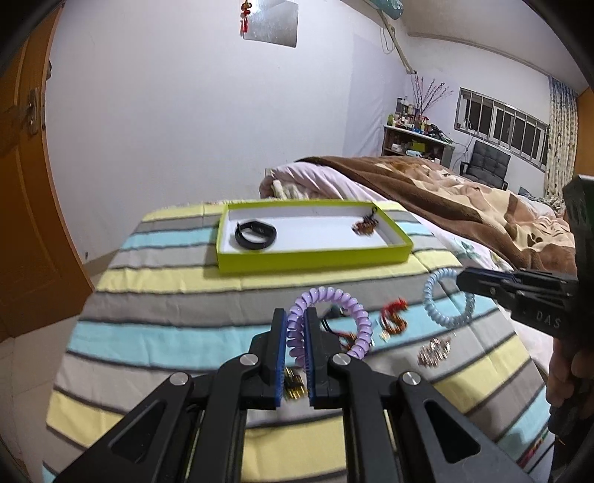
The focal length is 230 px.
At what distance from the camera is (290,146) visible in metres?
1.463

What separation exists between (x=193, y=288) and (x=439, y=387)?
0.963 feet

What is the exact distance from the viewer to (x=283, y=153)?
4.792 feet

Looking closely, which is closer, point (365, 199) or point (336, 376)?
point (336, 376)

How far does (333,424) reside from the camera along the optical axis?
143 mm

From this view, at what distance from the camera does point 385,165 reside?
0.881 metres

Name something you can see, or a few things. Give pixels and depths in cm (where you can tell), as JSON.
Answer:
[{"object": "striped cloth", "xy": [167, 282], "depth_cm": 25.8}, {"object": "purple spiral hair tie", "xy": [334, 320]}]

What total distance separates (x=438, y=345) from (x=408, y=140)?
2576 millimetres

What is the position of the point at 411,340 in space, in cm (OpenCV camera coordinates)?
(12.7, 9.2, 21.0)

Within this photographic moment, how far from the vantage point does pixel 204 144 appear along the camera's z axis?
3.565 feet

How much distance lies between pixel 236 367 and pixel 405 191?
2.471ft

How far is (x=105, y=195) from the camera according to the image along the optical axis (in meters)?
0.841

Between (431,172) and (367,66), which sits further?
(367,66)

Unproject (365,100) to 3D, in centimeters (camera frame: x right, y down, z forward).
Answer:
(66.9, -143.5, 167.9)

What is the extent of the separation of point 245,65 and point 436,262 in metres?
1.358

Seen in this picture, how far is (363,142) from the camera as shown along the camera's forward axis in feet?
6.394

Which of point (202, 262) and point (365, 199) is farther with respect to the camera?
point (365, 199)

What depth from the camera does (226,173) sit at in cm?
127.1
